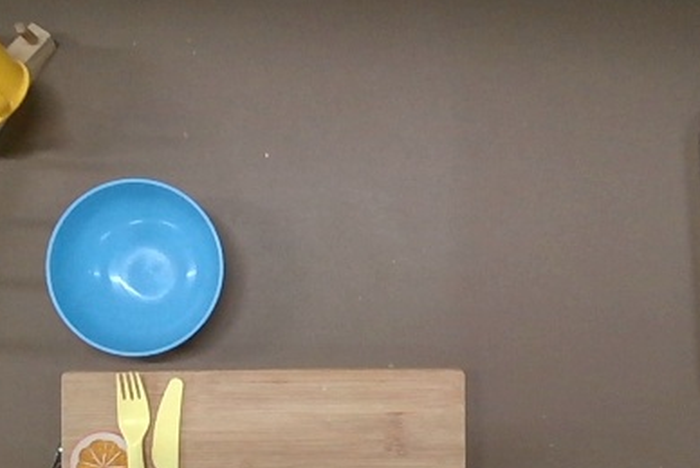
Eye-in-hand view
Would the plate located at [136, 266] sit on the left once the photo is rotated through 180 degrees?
No.
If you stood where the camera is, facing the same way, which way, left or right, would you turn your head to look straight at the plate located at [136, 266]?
Left.
